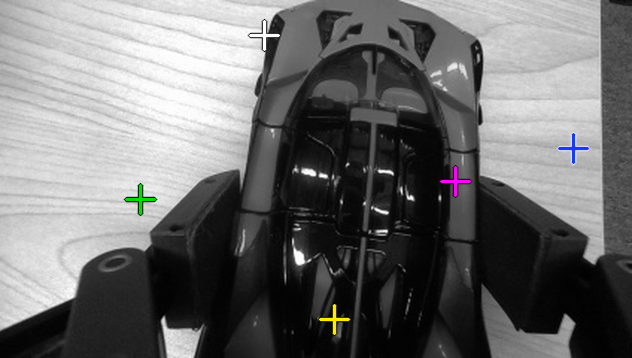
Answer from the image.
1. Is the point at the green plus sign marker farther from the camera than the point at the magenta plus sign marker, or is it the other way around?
the point at the green plus sign marker
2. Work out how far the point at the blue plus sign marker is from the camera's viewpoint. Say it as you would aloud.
eleven centimetres
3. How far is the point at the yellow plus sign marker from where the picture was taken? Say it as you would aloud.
seven centimetres
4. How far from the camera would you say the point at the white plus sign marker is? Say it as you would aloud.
thirteen centimetres
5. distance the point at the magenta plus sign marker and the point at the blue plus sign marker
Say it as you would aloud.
seven centimetres
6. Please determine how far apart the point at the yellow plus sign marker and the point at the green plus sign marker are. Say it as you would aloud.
eight centimetres
